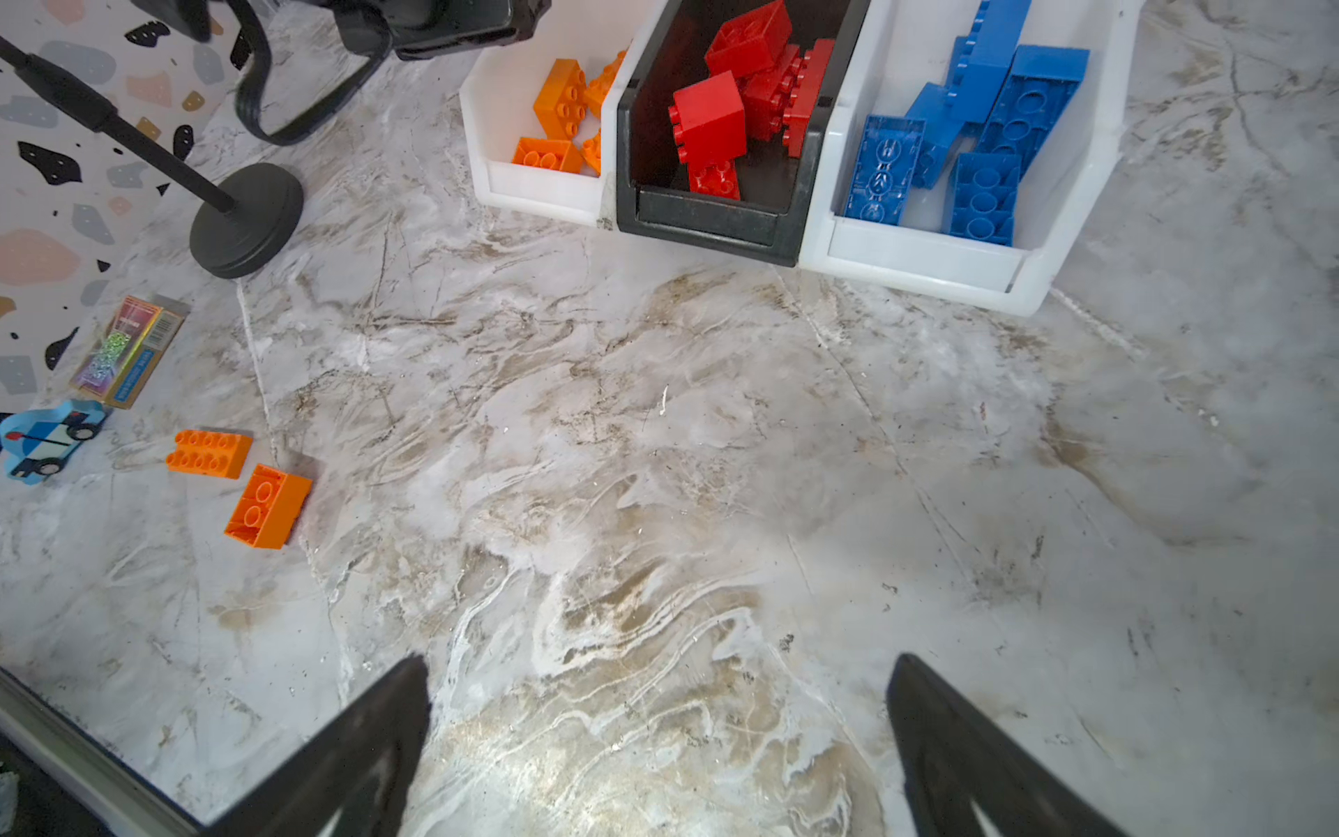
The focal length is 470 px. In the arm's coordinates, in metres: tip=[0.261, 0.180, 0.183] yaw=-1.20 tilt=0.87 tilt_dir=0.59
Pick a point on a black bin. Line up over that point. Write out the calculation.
Black bin: at (755, 228)
Going straight down, the gripper lands at: (735, 639)
Gap right in the image ≈ 0.029 m
Gap up in the image ≈ 0.210 m
Image right, in the arm's axes = (cos(yaw), sin(yaw)) = (cos(-1.20), sin(-1.20)) = (0.362, -0.932)
Image up, in the arm's axes = (-sin(yaw), cos(yaw)) = (0.932, 0.362)
Move = gap right * image right + gap up * image up = 0.029 * (0.362, -0.932) + 0.210 * (0.932, 0.362) = (0.206, 0.049) m
Target = tip + move = (0.261, 0.180) + (0.206, 0.049) = (0.467, 0.229) m
Distance to move = sqrt(0.206^2 + 0.049^2) = 0.212 m
Lined up before the move (within 0.02 m)? 0.212 >= 0.02, so no
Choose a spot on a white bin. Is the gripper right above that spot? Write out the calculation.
White bin: at (909, 257)
Going straight down, the gripper lands at: (735, 639)
Gap right in the image ≈ 0.107 m
Gap up in the image ≈ 0.176 m
Image right, in the arm's axes = (cos(yaw), sin(yaw)) = (cos(-1.20), sin(-1.20)) = (0.362, -0.932)
Image up, in the arm's axes = (-sin(yaw), cos(yaw)) = (0.932, 0.362)
Move = gap right * image right + gap up * image up = 0.107 * (0.362, -0.932) + 0.176 * (0.932, 0.362) = (0.203, -0.036) m
Target = tip + move = (0.261, 0.180) + (0.203, -0.036) = (0.464, 0.144) m
Distance to move = sqrt(0.203^2 + (-0.036)^2) = 0.206 m
Lined up (within 0.02 m)? 0.206 >= 0.02, so no
